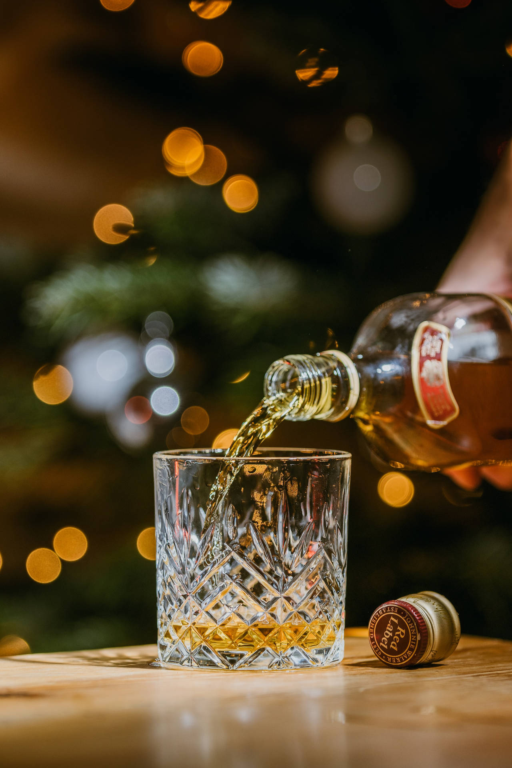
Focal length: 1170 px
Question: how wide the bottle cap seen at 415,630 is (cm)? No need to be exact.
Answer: The bottle cap seen at 415,630 is roughly 3 cm across.

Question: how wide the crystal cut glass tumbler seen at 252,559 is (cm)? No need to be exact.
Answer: The crystal cut glass tumbler seen at 252,559 is roughly 8 cm across.

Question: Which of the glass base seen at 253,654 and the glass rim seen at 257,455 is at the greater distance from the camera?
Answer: Of the glass base seen at 253,654 and the glass rim seen at 257,455, the one sitting further away is the glass rim.

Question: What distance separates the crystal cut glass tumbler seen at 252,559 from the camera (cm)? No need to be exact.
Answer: The crystal cut glass tumbler seen at 252,559 appears at a camera distance of 48 cm.

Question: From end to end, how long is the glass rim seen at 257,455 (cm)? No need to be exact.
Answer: The overall length of the glass rim seen at 257,455 works out to 9 cm.

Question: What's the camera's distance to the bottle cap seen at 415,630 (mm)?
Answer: Along the camera's viewing axis, the bottle cap seen at 415,630 is 490 mm out.

